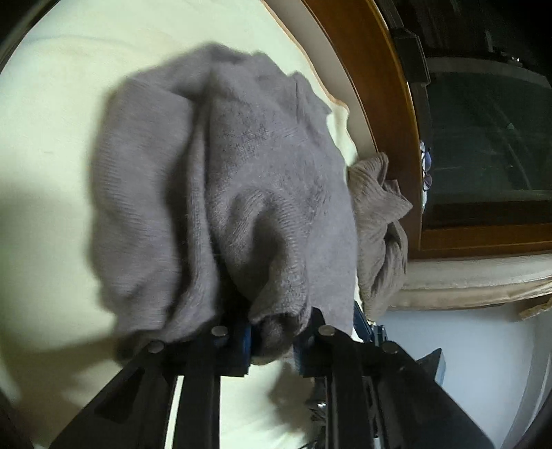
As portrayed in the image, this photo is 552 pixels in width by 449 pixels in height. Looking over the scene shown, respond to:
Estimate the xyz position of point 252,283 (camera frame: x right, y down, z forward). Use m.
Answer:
(-0.009, 0.024, 0.097)

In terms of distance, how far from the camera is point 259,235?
0.10m

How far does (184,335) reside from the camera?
8.0 centimetres

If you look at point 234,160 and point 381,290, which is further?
point 381,290

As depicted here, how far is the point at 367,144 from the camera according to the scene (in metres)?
0.44

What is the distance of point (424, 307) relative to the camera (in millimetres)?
793

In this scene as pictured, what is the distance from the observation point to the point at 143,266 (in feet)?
0.27

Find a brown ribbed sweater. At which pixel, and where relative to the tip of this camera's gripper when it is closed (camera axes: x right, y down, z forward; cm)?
[376,221], offset (19.4, -5.6, 22.9)

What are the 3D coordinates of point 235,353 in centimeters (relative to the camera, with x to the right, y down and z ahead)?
(-1.4, 4.7, 7.3)

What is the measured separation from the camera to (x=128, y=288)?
77 millimetres

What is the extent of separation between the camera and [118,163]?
2.95 inches

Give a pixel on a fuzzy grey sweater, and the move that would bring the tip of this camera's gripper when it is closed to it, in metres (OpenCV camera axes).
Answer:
[224, 173], offset (-0.021, -0.062, -0.036)

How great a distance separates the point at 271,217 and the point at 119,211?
7.0cm

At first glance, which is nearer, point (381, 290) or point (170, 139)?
point (170, 139)

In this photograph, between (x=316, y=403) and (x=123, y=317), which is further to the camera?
(x=316, y=403)

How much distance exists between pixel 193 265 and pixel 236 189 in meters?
0.04

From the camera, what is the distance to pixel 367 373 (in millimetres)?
63

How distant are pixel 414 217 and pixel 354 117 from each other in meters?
0.43

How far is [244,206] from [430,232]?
938 millimetres
